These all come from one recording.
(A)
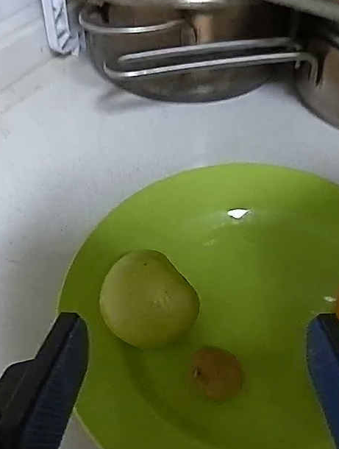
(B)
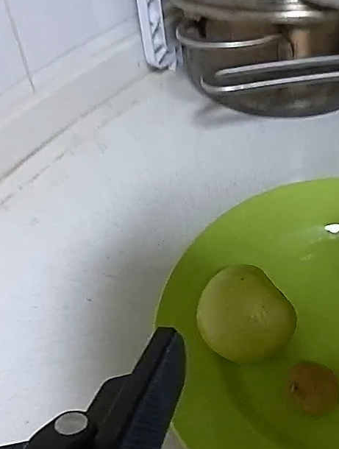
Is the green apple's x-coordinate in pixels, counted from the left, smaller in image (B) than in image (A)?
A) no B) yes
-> A
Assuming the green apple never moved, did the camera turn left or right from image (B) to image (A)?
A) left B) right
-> B
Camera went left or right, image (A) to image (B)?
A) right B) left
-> B
